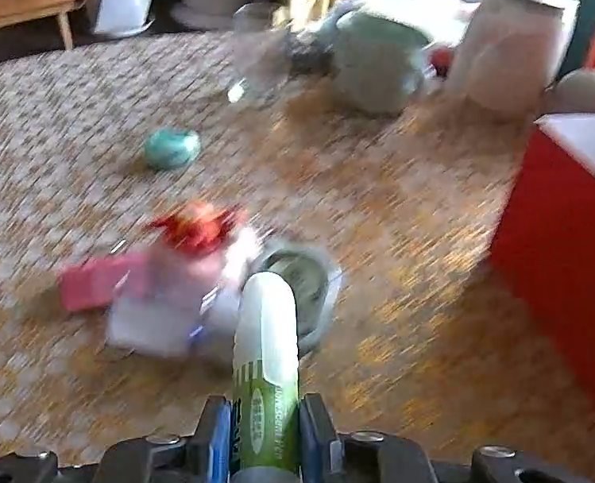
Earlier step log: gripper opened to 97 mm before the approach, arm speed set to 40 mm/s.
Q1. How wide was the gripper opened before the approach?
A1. The gripper was opened to 97 mm.

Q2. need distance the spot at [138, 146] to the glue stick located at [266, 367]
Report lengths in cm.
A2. 33.8

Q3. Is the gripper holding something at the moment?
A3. Yes, it is.

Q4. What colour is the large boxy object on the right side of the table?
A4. It is red.

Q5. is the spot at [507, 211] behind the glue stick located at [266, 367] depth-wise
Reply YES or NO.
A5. YES

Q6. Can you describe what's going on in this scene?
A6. A gripper is holding an object upright over a table with a woven-looking patterned cover. A small cluster of colourful items sits just beyond it, with a box-like object to the right and some jars or cups towards the back. The picture is rather blurry, as if the camera was moving.

